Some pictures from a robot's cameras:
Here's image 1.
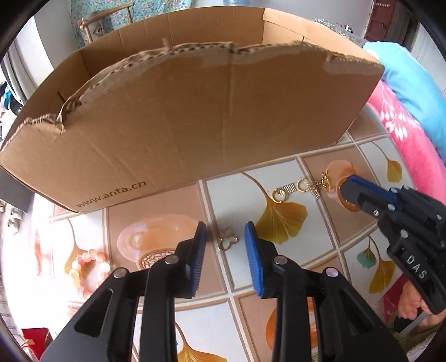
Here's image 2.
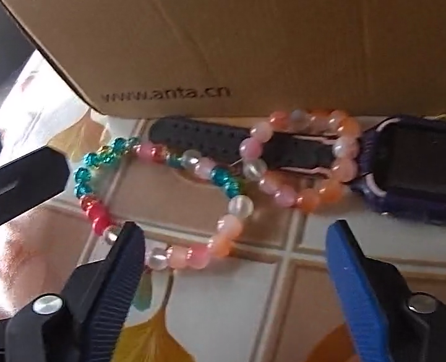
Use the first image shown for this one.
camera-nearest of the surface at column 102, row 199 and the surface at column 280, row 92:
The surface at column 280, row 92.
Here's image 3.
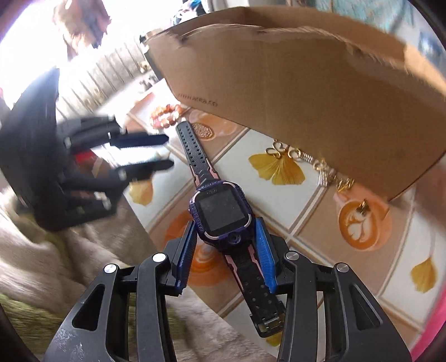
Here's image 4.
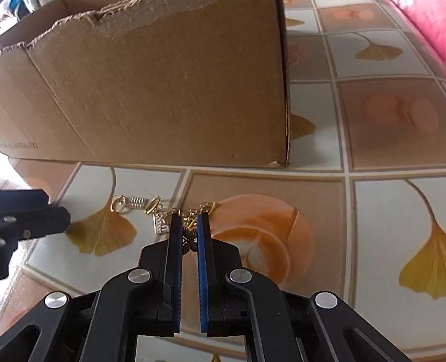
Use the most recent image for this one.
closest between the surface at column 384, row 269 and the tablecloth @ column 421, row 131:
The surface at column 384, row 269.
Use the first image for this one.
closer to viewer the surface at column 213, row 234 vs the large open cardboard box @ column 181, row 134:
The large open cardboard box @ column 181, row 134.
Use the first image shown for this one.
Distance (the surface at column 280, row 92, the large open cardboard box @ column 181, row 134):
5.9 centimetres.
